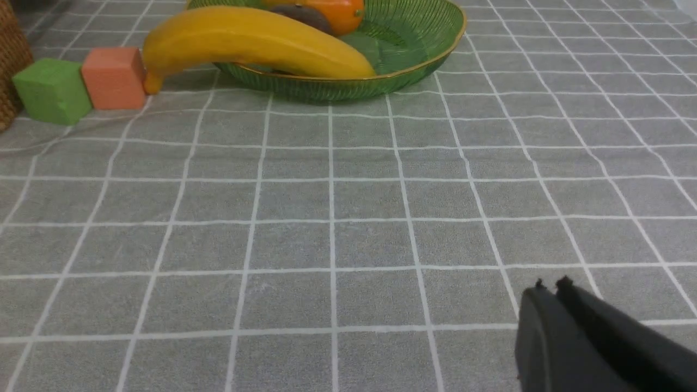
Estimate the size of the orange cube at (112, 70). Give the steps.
True size ≈ 4.7 cm
Opposite edges: (112, 47), (114, 109)
Size in the image = √((114 - 112)² + (109 - 47)²) = 62 px
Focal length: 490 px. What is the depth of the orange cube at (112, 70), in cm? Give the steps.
Depth = focal length × true size / size in the image = 490 × 4.7 / 62 = 37.1 cm
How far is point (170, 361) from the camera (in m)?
0.232
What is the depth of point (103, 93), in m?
0.380
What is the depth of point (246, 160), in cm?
34.5
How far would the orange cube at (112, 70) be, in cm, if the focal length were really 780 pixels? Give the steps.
Depth = focal length × true size / size in the image = 780 × 4.7 / 62 = 59.1 cm
